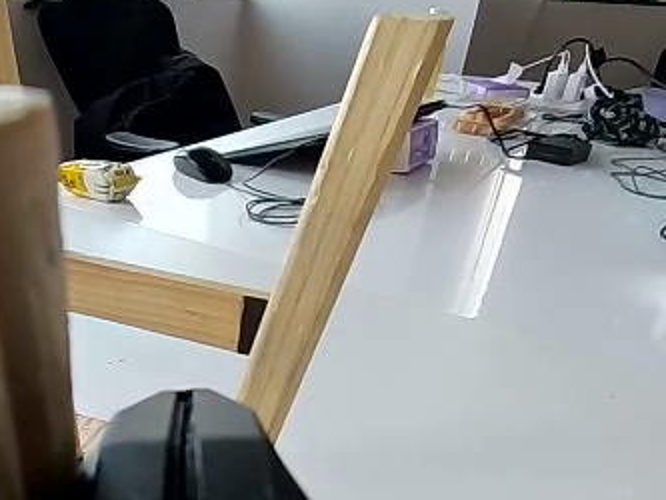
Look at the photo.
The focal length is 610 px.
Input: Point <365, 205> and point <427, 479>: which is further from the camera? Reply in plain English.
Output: As for point <365, 205> and point <427, 479>, the farther away is point <427, 479>.
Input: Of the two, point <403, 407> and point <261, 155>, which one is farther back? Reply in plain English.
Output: As for point <403, 407> and point <261, 155>, the farther away is point <261, 155>.
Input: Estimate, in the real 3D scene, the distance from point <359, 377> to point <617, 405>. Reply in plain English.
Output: A string stretched from point <359, 377> to point <617, 405> would measure 16.9 cm.
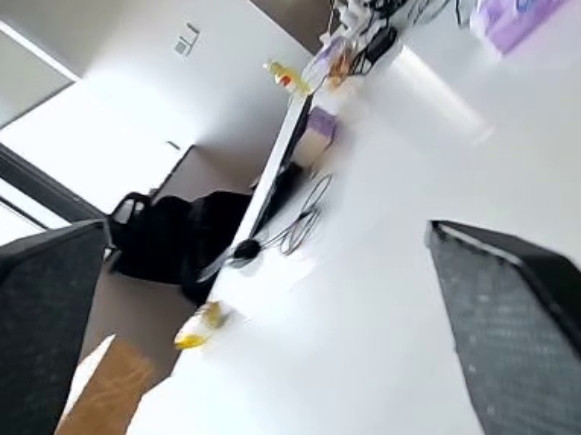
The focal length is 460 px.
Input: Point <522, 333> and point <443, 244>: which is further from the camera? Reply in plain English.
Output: As for point <522, 333> and point <443, 244>, the farther away is point <443, 244>.
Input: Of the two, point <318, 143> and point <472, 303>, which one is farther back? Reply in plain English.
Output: As for point <318, 143> and point <472, 303>, the farther away is point <318, 143>.
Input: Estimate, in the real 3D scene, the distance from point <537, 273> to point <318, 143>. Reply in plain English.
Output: A string stretched from point <537, 273> to point <318, 143> would measure 94.0 cm.
